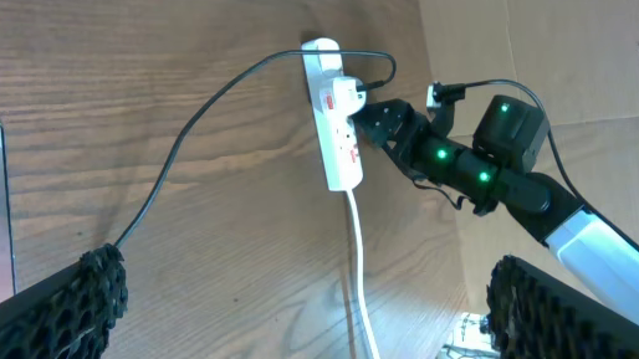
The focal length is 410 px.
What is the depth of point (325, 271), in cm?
52.9
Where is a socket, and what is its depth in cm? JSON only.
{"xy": [336, 98], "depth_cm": 50.8}
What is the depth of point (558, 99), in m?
0.747
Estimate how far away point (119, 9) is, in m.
0.350
